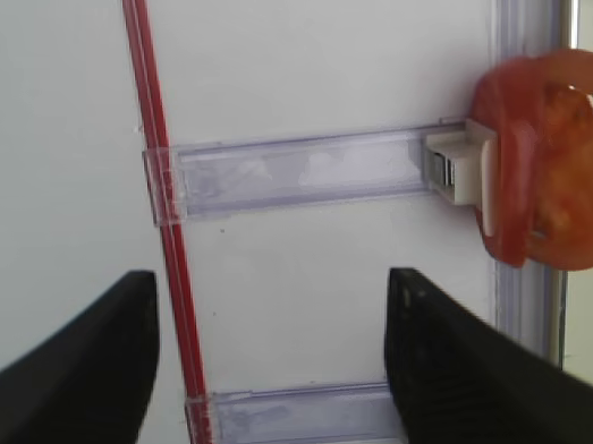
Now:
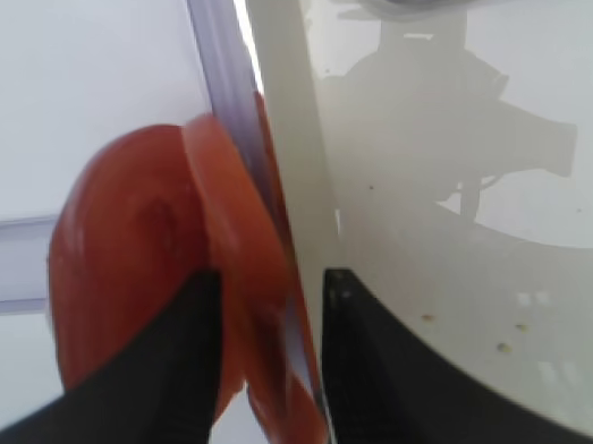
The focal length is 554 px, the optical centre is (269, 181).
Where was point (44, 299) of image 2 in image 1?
[332, 196]
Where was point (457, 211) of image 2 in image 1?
out of view
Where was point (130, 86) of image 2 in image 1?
[446, 39]
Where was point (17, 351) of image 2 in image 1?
[296, 240]
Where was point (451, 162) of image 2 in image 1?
out of view
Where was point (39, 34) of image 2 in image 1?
[388, 0]
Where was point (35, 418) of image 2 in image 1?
on the gripper
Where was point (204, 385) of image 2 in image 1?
on the gripper
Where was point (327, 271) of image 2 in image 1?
on the gripper
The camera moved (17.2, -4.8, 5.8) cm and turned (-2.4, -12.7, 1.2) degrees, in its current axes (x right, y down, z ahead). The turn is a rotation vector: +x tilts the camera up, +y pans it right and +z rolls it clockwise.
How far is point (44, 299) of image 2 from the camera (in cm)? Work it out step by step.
In image 1: (332, 196)
Lens distortion: small
Corrected for the turn = (332, 196) rotated by (2.4, 12.7, -1.2) degrees = (462, 170)
Shift in x = 462 − 44 = 418 px
Pixels from centre = 462 − 269 = 193 px
Depth = (focal length × move right − pixels from centre × move ahead) ÷ shift = (554 × 17.2 − 193 × 5.8) ÷ 418 = (9528.8 − 1119.4) ÷ 418 = 8409.4 ÷ 418 = 20.1 cm
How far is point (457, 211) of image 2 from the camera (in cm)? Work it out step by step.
In image 1: out of view, so can't triangulate
Depth by eye ≈ 15.5 cm
